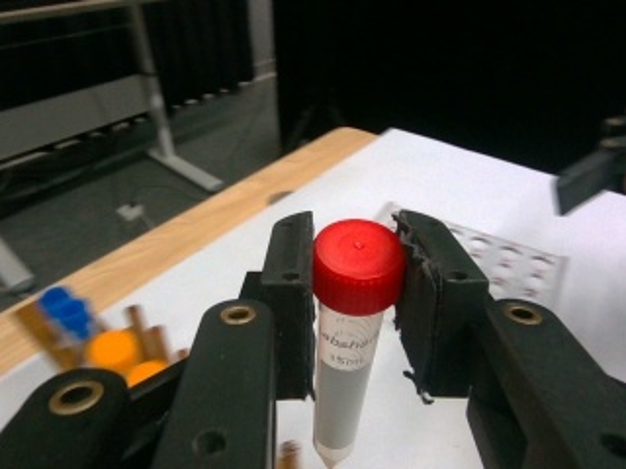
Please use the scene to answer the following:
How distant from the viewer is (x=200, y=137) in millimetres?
2144

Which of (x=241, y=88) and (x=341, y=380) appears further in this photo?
(x=241, y=88)

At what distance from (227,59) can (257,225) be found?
2.30 meters

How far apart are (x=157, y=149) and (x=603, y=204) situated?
1.84m

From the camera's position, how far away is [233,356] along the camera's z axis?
2.38 inches

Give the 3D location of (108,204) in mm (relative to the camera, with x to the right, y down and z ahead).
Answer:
(-802, -119, 1667)

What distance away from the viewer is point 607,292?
40.0 centimetres

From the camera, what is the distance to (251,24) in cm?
262.3

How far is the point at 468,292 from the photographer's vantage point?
7.0cm

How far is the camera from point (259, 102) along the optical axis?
2523mm

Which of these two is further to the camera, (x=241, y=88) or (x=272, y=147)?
(x=241, y=88)

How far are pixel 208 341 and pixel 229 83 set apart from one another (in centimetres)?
273.3

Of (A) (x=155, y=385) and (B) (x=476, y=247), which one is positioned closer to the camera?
(A) (x=155, y=385)

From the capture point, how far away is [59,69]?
1810 millimetres

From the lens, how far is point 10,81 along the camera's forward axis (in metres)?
1.69

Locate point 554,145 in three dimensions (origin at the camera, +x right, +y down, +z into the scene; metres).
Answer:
(0.549, -0.202, 0.959)

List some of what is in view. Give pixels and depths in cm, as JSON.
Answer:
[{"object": "tube", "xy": [349, 385], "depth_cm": 10.8}]

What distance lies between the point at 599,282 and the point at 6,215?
1892 mm
